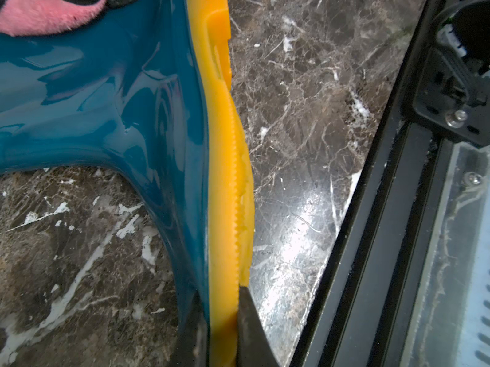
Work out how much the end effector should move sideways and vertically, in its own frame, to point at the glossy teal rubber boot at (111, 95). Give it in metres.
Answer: 0.086m to the left, 0.072m up
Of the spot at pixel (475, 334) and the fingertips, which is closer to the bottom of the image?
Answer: the spot at pixel (475, 334)
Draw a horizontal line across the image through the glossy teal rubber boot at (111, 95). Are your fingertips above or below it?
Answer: below
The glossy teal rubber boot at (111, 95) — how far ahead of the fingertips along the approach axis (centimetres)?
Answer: approximately 11.5cm
